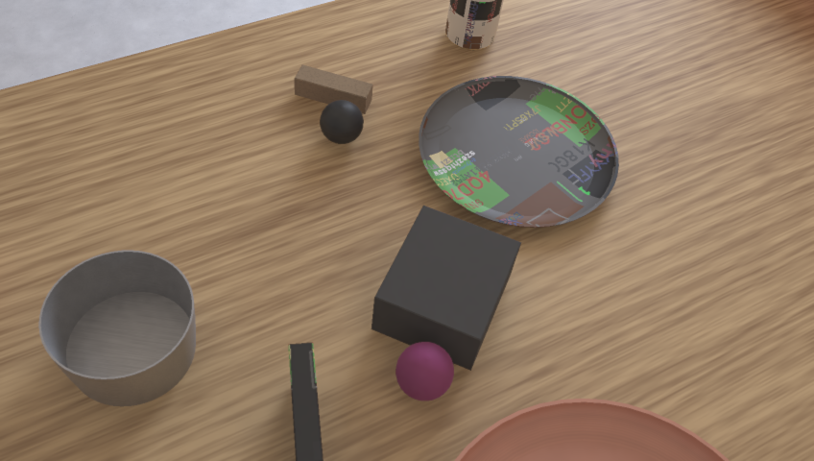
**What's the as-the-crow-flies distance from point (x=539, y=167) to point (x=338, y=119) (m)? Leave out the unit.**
0.190

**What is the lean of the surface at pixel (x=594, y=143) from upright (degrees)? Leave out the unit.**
69

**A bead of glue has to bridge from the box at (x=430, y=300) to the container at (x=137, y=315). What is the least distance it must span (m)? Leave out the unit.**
0.128

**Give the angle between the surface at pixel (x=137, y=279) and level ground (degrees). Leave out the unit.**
84

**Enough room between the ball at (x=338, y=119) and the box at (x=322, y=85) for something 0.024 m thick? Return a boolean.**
False

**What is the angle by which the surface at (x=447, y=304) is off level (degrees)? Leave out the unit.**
0

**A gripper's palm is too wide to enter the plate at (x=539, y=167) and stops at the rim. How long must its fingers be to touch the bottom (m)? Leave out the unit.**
0.011

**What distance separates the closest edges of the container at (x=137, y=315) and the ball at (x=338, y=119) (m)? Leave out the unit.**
0.200

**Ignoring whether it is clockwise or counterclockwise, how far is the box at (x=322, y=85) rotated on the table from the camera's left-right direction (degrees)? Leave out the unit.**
17

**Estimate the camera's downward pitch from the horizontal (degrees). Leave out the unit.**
53

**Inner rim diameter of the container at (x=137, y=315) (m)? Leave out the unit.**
0.101

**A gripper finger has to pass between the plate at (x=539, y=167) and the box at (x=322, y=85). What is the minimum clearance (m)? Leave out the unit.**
0.055

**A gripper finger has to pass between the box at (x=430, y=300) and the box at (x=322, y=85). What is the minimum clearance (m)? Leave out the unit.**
0.152

